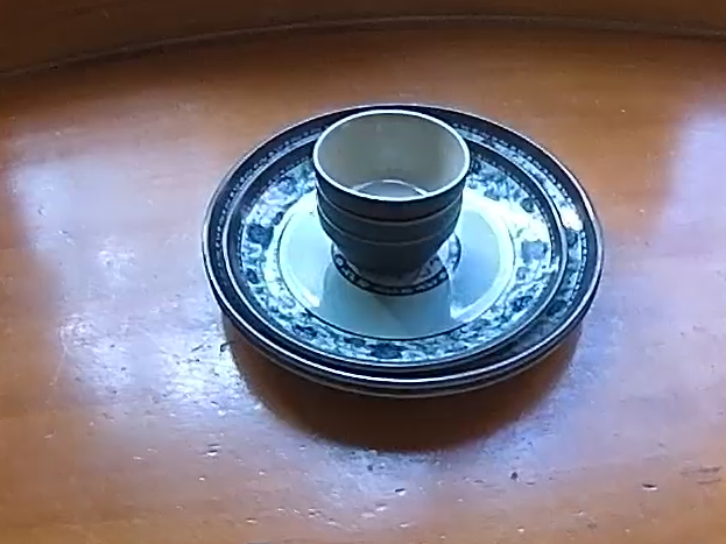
the small round bowl located at x=382, y=161 real width = 0.06 m
the blue-and-white patterned porcelain plate located at x=506, y=288 depth (from camera) = 0.31 m
range to the small round bowl located at x=382, y=161 = 0.28 m
